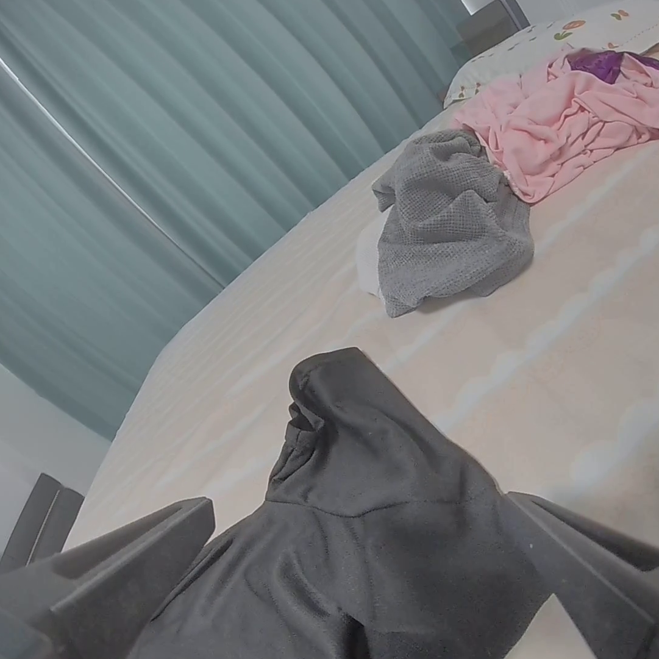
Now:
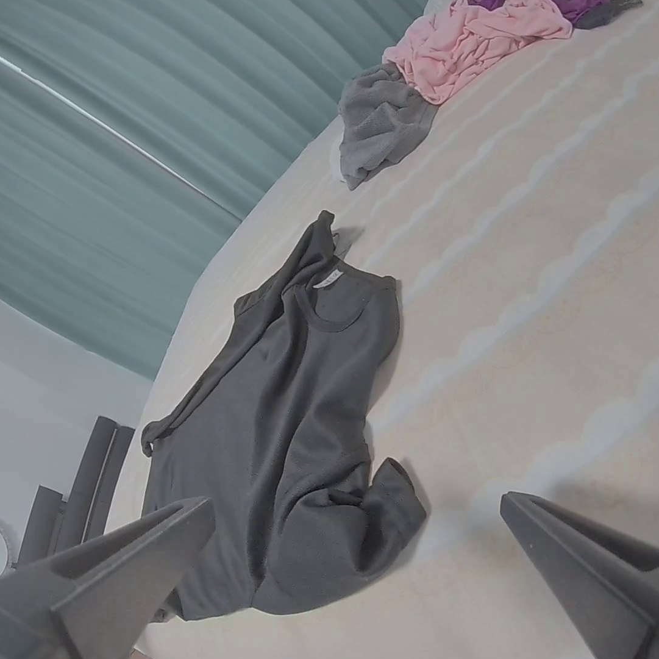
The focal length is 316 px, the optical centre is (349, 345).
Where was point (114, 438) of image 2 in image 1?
[56, 501]
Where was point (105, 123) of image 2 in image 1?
[91, 155]
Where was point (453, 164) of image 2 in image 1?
[639, 354]
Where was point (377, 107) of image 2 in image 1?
[457, 196]
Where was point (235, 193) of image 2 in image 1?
[217, 254]
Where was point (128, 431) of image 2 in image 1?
[73, 496]
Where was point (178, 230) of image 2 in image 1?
[152, 286]
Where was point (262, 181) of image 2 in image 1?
[249, 246]
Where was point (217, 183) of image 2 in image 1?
[202, 241]
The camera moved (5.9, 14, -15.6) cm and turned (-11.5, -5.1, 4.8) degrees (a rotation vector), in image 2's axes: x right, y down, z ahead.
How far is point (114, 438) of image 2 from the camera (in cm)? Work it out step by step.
Same point in image 1: (56, 501)
Lens distortion: too large to triangulate
Depth by eye ≈ 190.4 cm
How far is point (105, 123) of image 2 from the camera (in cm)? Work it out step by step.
Same point in image 1: (91, 155)
Lens distortion: too large to triangulate
Depth by eye ≈ 109.3 cm
